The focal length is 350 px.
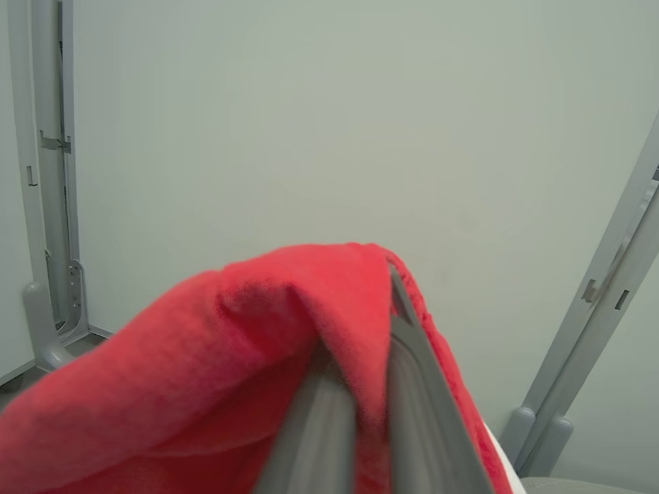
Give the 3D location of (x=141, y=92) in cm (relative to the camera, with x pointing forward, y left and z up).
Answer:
(68.1, 34.0, 28.0)

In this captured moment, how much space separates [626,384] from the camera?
0.519 meters

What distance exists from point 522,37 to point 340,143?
0.996ft

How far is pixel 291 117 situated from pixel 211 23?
0.201 m

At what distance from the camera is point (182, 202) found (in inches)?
27.91

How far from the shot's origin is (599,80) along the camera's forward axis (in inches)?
18.61

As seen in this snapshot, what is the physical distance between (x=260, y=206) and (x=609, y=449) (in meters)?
0.760

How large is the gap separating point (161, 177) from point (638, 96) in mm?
800

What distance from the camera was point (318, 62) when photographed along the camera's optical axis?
0.578 m

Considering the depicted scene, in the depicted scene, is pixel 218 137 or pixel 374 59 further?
pixel 218 137

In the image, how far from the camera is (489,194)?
0.545 m

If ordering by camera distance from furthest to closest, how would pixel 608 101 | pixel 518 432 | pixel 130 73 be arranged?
pixel 130 73 > pixel 518 432 > pixel 608 101

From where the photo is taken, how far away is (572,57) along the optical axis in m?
0.476

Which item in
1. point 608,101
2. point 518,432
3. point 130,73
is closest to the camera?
point 608,101

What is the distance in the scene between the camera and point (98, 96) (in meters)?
0.710

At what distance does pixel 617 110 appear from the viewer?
47.3 centimetres

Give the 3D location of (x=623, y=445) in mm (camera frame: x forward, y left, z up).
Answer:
(531, -512, -345)

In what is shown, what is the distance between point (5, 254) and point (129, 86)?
0.365 m

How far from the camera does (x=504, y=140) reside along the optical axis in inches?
20.62

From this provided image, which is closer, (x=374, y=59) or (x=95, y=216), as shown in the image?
(x=374, y=59)

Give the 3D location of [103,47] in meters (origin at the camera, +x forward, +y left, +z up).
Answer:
(0.682, 0.408, 0.361)

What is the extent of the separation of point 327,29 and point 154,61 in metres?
0.319

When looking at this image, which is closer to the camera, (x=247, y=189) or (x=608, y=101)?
(x=608, y=101)
